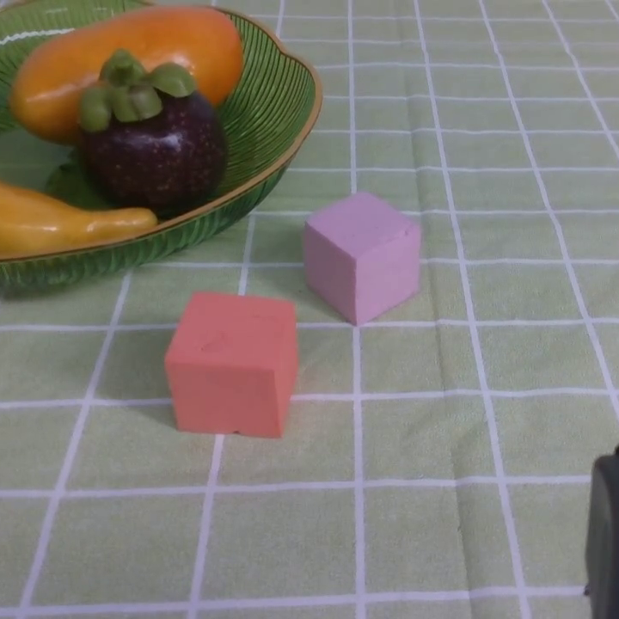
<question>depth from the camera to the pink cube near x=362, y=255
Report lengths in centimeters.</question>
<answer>approx. 30.2 cm</answer>
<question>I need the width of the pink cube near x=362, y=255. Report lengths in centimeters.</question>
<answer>approx. 5.5 cm</answer>
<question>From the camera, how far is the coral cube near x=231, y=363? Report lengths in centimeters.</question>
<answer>approx. 25.5 cm</answer>
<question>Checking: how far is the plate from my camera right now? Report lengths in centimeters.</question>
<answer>approx. 42.2 cm</answer>
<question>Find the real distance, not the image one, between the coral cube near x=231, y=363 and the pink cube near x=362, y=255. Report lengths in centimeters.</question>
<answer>approx. 7.3 cm</answer>
